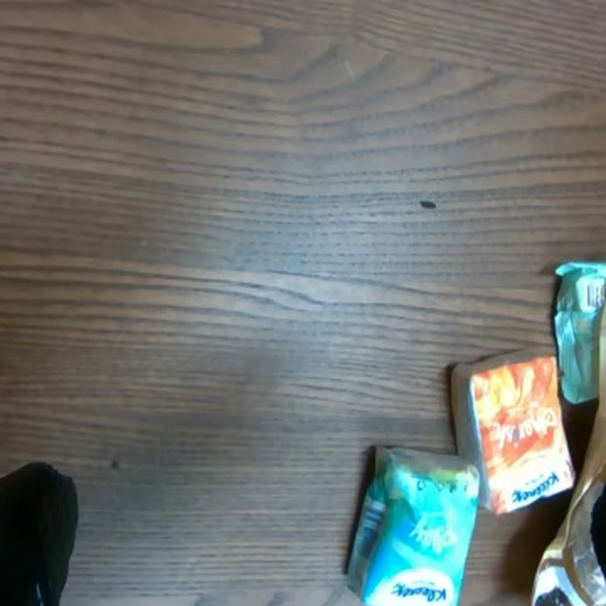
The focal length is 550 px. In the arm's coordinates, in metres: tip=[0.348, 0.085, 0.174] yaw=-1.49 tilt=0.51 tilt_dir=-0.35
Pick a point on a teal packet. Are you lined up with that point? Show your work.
Teal packet: pixel (419, 507)
Spot straight below the gripper: (244, 374)
Gap right in the image ≈ 0.079 m
Gap up in the image ≈ -0.061 m
Image right, in the arm's axes = (cos(yaw), sin(yaw)) = (cos(-1.49), sin(-1.49)) = (0.081, -0.997)
Image up, in the arm's axes = (-sin(yaw), cos(yaw)) = (0.997, 0.081)
Move = gap right × image right + gap up × image up = 0.079 × (0.081, -0.997) + (-0.061) × (0.997, 0.081) = (-0.054, -0.084) m
Target = tip + move = (0.348, 0.085) + (-0.054, -0.084) = (0.294, 0.001) m
Distance to move = √((-0.054)² + (-0.084)²) = 0.100 m
Lined up (within 0.02 m)? 0.100 ≥ 0.02, so no
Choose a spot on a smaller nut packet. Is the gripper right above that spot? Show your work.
Smaller nut packet: pixel (505, 401)
Spot straight below the gripper: (244, 374)
Gap right in the image ≈ 0.128 m
Gap up in the image ≈ -0.013 m
Image right, in the arm's axes = (cos(yaw), sin(yaw)) = (cos(-1.49), sin(-1.49)) = (0.081, -0.997)
Image up, in the arm's axes = (-sin(yaw), cos(yaw)) = (0.997, 0.081)
Move = gap right × image right + gap up × image up = 0.128 × (0.081, -0.997) + (-0.013) × (0.997, 0.081) = (-0.003, -0.129) m
Target = tip + move = (0.348, 0.085) + (-0.003, -0.129) = (0.345, -0.044) m
Distance to move = √((-0.003)² + (-0.129)²) = 0.129 m
Lined up (within 0.02 m)? 0.129 ≥ 0.02, so no
